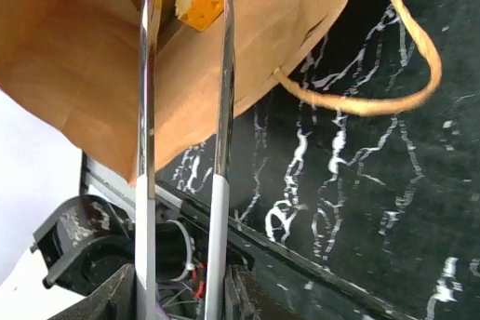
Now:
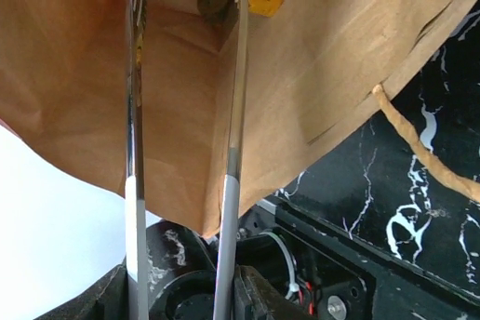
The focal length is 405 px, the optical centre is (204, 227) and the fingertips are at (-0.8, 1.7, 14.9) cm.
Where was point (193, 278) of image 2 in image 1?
[112, 243]
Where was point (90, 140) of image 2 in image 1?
[40, 89]
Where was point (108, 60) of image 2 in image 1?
[54, 38]
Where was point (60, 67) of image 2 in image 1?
[17, 28]
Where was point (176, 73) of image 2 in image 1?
[110, 58]
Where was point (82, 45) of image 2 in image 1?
[36, 20]
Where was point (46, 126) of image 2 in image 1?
[0, 70]
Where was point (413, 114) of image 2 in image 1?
[292, 137]
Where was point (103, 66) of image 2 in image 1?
[50, 41]
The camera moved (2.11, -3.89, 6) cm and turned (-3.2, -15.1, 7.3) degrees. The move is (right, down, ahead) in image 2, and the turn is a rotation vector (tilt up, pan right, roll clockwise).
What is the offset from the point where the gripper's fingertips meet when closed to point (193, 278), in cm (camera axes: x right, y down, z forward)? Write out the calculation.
In image 1: (112, 243)
Lens distortion: small
With the camera's turn undone = (112, 243) rotated by (3.2, 15.1, -7.3) degrees = (221, 225)
Parallax in y = 225 - 278 = -53 px
Pixels from centre = 225 - 227 = -2 px
Depth = (focal length · move down - pixels from centre · move ahead) / parallax = (405 · (-3.89) - (-2) · 6) / (-53) = (-1575.45 - (-12)) / (-53) = -1563.45 / (-53) = 29.5 cm
Right of the camera = (x - centre x) · depth / focal length = (193 - 204) · 29.5 / 405 = -0.8 cm
Down from the camera = (y - centre y) · depth / focal length = (278 - 227) · 29.5 / 405 = 3.7 cm
Offset = (right, down, depth) - fingertips = (-0.8, 3.7, 29.5) - (-0.8, 1.7, 14.9) = (0.0, 2.0, 14.6) cm
If I closed now, would that point be between the fingertips? no
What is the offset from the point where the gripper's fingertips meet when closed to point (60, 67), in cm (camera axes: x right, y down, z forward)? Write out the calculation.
In image 1: (17, 28)
Lens distortion: small
With the camera's turn undone = (17, 28) rotated by (3.2, 15.1, -7.3) degrees = (109, 36)
Parallax in x = 109 - 60 = 49 px
Pixels from centre = 109 - 204 = -95 px
Depth = (focal length · move right - pixels from centre · move ahead) / parallax = (405 · 2.11 - (-95) · 6) / 49 = (854.55 - (-570)) / 49 = 1424.55 / 49 = 29.1 cm
Right of the camera ≈ -10.4 cm
Down from the camera ≈ -11.6 cm
Offset = (right, down, depth) - fingertips = (-10.4, -11.6, 29.1) - (-0.8, 1.7, 14.9) = (-9.6, -13.3, 14.2) cm
If I closed now, would that point be between the fingertips? no
